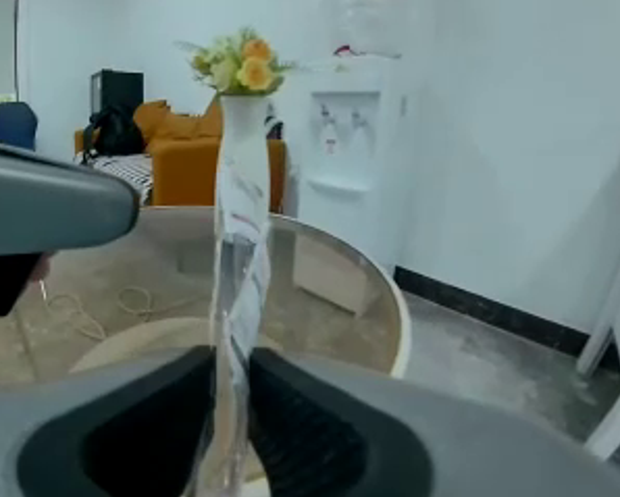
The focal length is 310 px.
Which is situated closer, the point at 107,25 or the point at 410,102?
the point at 410,102

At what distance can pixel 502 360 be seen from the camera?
3.219 feet

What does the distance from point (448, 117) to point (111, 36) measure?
3.407m

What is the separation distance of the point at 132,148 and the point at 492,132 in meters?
2.009

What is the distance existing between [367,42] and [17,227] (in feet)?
3.602

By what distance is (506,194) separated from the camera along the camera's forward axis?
1007 millimetres

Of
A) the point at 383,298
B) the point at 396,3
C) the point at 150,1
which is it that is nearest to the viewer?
the point at 383,298

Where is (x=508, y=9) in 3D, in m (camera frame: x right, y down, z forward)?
(0.686, -0.715, 0.788)

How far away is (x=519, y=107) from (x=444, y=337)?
2.566 ft

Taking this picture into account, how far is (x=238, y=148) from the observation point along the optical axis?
1.494ft

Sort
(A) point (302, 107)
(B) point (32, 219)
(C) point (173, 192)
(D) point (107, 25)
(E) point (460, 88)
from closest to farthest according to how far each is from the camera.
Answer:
(B) point (32, 219)
(E) point (460, 88)
(C) point (173, 192)
(A) point (302, 107)
(D) point (107, 25)

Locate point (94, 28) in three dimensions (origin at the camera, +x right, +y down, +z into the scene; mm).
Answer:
(-2170, -2264, 2239)

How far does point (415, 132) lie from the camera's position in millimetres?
1102

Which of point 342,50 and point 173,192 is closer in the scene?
point 342,50

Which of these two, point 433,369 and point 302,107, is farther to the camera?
point 302,107

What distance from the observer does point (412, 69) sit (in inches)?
40.15

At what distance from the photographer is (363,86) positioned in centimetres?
87.4

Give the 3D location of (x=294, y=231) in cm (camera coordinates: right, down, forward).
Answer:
(-2.9, -3.1, 60.4)

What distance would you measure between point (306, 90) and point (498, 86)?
639 millimetres

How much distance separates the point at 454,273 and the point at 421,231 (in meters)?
0.200

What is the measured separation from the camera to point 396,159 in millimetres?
1016

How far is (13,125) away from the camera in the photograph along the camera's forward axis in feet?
5.733

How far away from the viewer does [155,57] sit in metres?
2.120
